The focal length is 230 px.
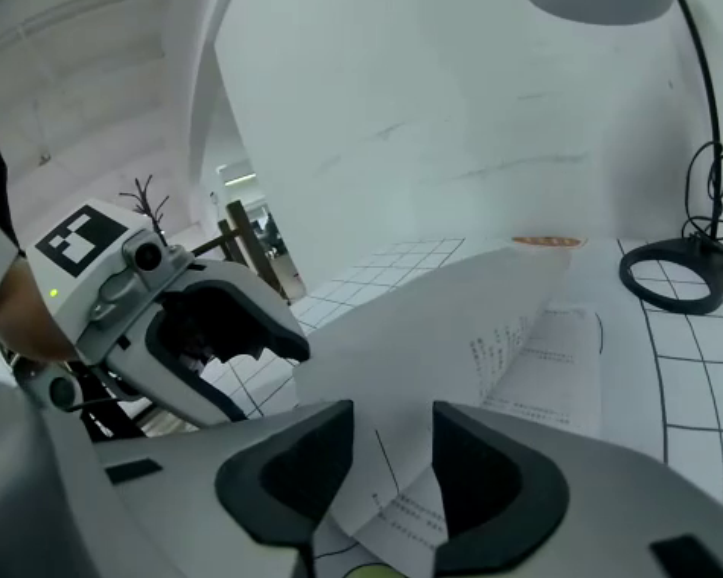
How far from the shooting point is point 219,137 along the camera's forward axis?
2397 mm

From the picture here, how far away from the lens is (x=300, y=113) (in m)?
0.702

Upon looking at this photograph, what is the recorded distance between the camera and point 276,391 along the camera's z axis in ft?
0.870

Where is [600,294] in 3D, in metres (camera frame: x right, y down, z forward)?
(0.275, 0.006, 0.183)

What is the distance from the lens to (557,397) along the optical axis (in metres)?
0.122

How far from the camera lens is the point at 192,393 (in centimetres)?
9.5

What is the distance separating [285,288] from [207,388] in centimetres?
314.6

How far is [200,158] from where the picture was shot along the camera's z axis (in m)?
2.703

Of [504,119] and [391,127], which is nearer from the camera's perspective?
[504,119]

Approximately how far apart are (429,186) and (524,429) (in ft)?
1.785

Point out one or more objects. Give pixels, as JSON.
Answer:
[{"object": "leaning pages", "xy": [513, 312]}]

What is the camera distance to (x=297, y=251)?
1.295m

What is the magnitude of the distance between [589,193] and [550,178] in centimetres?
7.6

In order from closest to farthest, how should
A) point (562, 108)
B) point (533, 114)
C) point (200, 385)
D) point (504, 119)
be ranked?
point (200, 385), point (562, 108), point (533, 114), point (504, 119)

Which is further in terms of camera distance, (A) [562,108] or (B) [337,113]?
(B) [337,113]

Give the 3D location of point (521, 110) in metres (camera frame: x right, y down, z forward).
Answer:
(0.269, -0.319, 0.281)

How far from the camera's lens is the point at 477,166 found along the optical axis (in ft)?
1.305

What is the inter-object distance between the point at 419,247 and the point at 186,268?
46.8cm
